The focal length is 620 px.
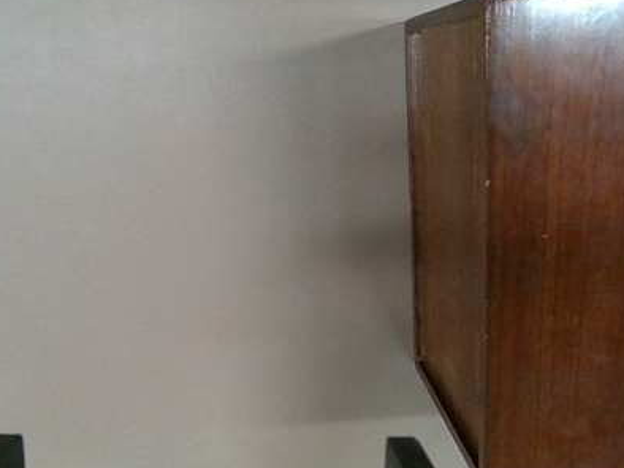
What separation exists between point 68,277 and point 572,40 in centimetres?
49.3

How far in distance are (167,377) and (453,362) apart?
0.996 feet

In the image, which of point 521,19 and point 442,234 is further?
point 442,234

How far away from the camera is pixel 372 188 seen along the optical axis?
61.4 centimetres

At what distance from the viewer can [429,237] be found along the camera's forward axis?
562 mm

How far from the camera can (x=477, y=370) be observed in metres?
0.452

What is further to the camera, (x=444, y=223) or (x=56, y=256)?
(x=56, y=256)

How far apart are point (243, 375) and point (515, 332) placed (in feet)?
1.048

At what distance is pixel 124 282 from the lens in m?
0.619

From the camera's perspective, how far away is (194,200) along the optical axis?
60.3 cm

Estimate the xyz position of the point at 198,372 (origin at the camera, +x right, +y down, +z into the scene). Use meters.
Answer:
(-0.122, 0.149, 0.650)

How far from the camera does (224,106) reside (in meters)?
0.583

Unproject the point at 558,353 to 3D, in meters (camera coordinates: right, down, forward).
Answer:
(0.165, 0.081, 0.435)

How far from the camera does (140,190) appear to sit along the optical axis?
1.957ft

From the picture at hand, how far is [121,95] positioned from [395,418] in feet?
1.455

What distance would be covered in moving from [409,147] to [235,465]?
15.54 inches

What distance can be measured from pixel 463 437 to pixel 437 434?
18.8 cm

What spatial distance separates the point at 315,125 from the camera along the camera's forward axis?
595mm

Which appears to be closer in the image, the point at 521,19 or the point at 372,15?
the point at 521,19

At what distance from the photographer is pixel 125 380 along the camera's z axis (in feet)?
2.118

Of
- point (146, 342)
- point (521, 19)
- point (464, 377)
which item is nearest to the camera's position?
point (521, 19)

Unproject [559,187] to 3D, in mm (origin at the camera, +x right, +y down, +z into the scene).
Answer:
(155, -29, 406)

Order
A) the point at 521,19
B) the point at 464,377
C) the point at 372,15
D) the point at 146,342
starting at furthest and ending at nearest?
the point at 146,342, the point at 372,15, the point at 464,377, the point at 521,19
